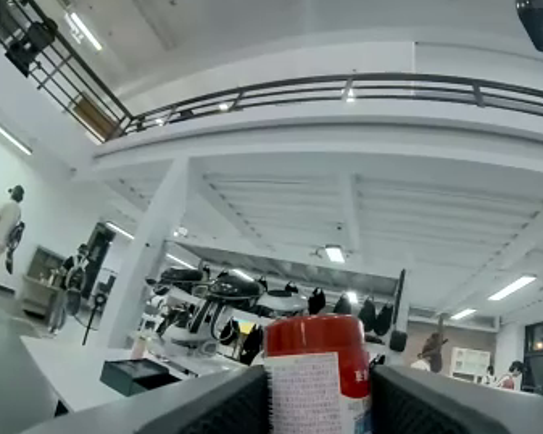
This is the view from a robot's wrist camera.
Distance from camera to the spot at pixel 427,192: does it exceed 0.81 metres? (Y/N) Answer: Y
